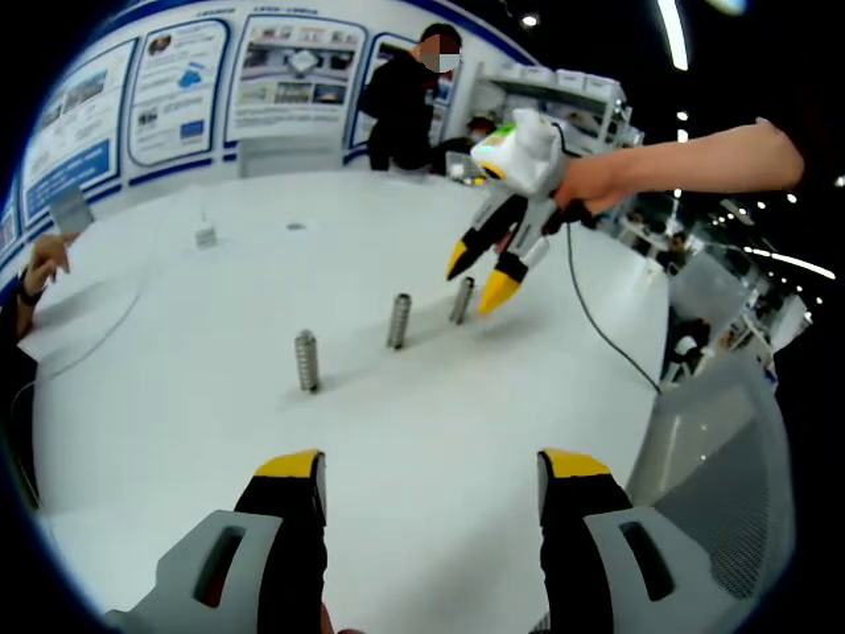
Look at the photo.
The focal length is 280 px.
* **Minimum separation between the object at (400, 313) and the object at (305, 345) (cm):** 7.8 centimeters
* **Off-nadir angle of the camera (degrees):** 54 degrees
